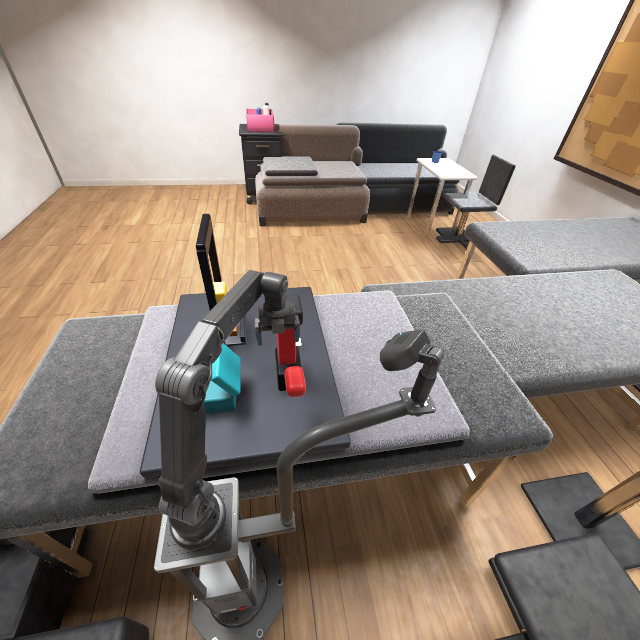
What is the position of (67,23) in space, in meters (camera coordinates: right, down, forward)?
(-2.827, -3.320, 3.674)

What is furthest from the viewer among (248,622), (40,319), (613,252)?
(40,319)

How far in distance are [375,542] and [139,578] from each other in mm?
1084

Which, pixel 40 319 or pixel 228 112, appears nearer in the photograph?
pixel 40 319

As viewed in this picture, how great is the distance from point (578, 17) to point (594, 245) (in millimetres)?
2646

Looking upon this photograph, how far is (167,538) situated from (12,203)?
4695mm

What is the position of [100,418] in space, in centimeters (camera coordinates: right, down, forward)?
(-80.2, 36.0, 119.9)

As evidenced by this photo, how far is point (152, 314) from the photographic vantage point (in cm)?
154.7

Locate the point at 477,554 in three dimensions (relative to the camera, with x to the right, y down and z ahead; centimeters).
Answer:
(76.2, 113.4, 158.7)

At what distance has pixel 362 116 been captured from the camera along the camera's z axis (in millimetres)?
4790

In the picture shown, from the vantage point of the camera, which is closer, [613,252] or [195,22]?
[613,252]

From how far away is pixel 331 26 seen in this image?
4074 millimetres

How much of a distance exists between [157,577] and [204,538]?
1.022m

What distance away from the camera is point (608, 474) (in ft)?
6.287

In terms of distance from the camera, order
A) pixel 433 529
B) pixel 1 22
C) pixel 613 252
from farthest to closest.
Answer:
pixel 1 22 > pixel 613 252 > pixel 433 529

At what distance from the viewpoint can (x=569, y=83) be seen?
343.6 centimetres

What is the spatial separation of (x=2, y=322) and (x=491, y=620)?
12.137ft

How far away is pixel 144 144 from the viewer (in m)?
4.557

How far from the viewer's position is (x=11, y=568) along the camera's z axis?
1.442 m

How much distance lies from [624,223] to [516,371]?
95.75 inches

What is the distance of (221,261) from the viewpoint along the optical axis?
135.18 inches

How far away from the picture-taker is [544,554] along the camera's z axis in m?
1.153

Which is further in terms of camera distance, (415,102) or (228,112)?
(415,102)
